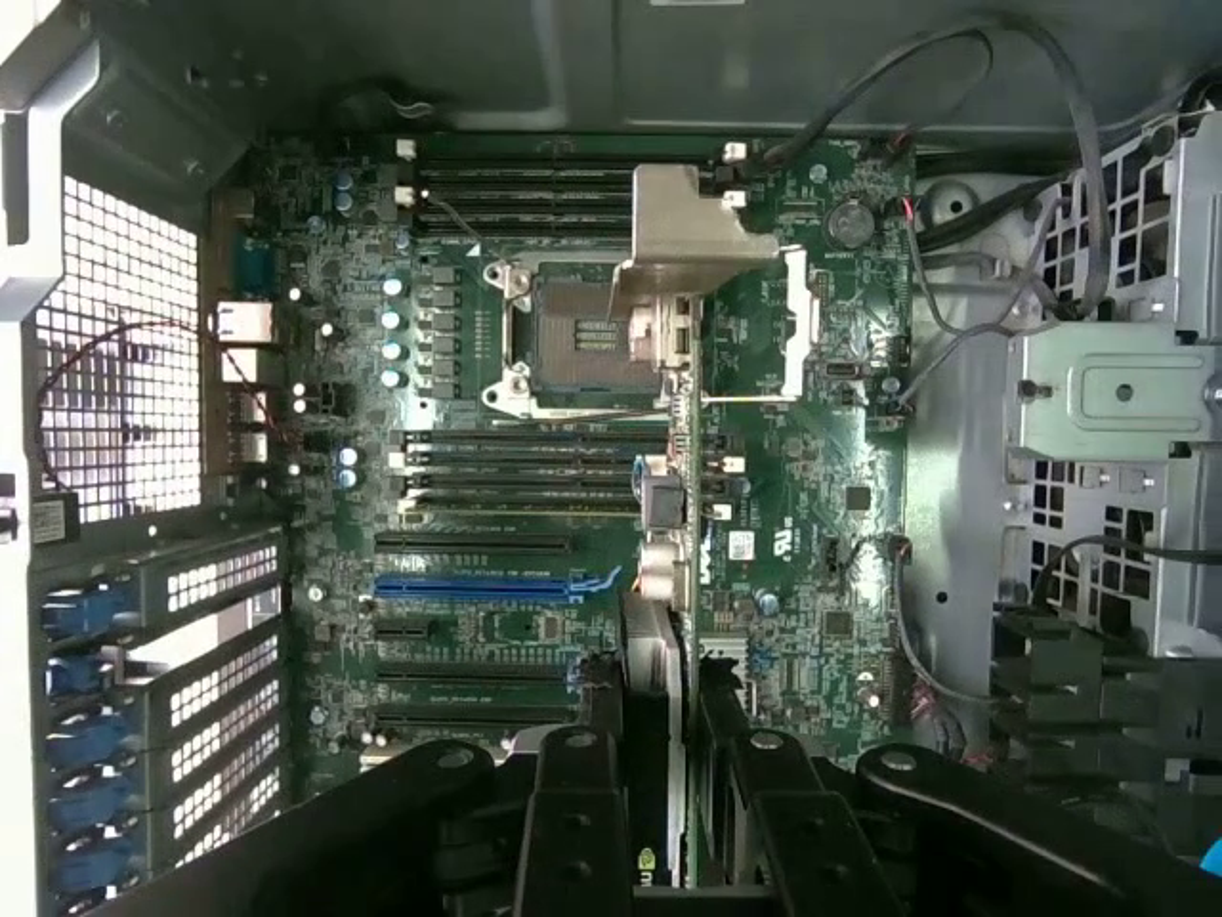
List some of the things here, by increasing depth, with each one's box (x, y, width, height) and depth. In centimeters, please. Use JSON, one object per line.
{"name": "black cable", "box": [34, 319, 250, 172], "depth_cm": 22.0}
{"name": "black cable", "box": [760, 25, 233, 147], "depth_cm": 30.9}
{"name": "black cable", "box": [1031, 535, 191, 74], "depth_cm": 31.5}
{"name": "green computer motherboard", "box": [256, 136, 655, 657], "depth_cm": 34.6}
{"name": "black cable", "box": [916, 174, 149, 80], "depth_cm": 34.8}
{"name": "black cable", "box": [930, 703, 38, 57], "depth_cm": 34.8}
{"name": "black cable", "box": [915, 147, 162, 33], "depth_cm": 35.0}
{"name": "black cable", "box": [922, 250, 136, 59], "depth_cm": 35.2}

